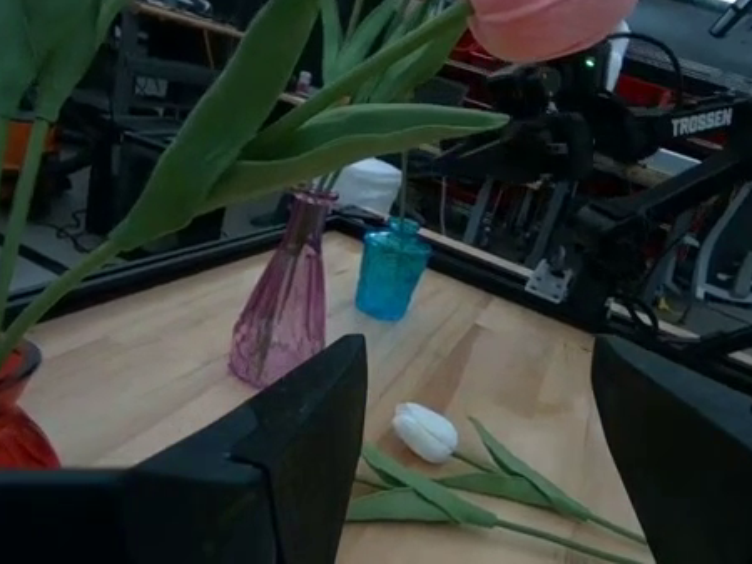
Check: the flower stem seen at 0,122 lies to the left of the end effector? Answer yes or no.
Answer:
Yes.
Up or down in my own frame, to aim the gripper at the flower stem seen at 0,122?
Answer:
Up.
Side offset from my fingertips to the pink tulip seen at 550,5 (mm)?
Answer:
Right: 16 millimetres.
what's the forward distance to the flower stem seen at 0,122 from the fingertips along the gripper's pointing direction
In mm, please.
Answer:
89 millimetres.
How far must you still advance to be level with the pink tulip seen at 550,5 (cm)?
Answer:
3.9 centimetres.
